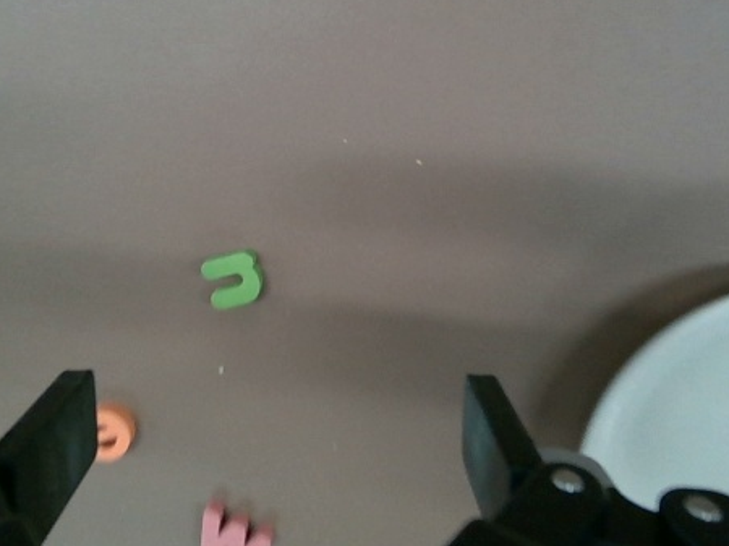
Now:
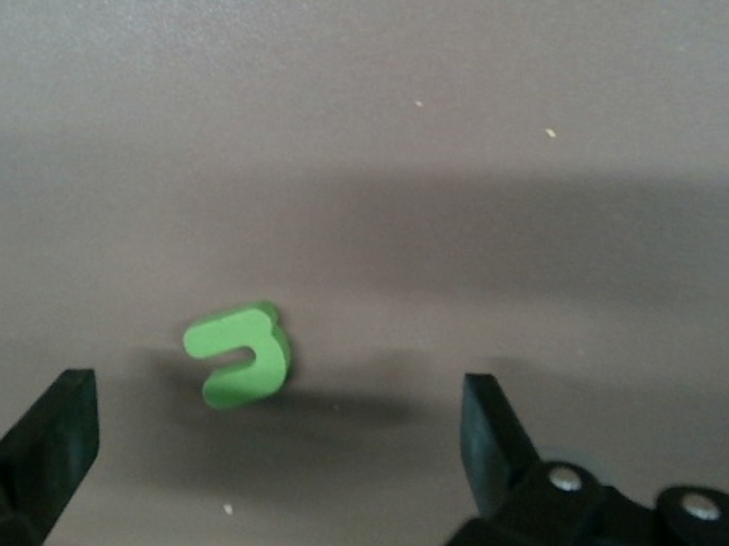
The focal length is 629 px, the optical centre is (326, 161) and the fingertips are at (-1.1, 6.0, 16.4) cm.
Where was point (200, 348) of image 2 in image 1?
[209, 274]
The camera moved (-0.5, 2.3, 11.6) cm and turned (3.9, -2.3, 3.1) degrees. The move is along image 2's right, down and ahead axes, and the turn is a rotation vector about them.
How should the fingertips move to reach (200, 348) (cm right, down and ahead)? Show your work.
Same point in image 1: (209, 274)
Lens distortion: small
Corrected for the turn = (209, 274) rotated by (-3.9, 2.3, -3.1) degrees = (241, 323)
Shift in x = 241 - 200 = 41 px
Pixels from centre = 241 - 326 = -85 px
Depth = (focal length · move right - pixels from centre · move ahead) / shift = (629 · (-0.5) - (-85) · 11.6) / 41 = (-314.5 - (-986)) / 41 = 671.5 / 41 = 16.4 cm
Right of the camera = (x - centre x) · depth / focal length = (200 - 326) · 16.4 / 629 = -3.3 cm
Down from the camera = (y - centre y) · depth / focal length = (348 - 161) · 16.4 / 629 = 4.9 cm
From the fingertips = (right, down, depth) - fingertips = (-3.3, 4.9, 16.4) - (-1.1, 6.0, 16.4) = (-2.2, -1.1, 0.0) cm
Is that point where the fingertips would close? maybe
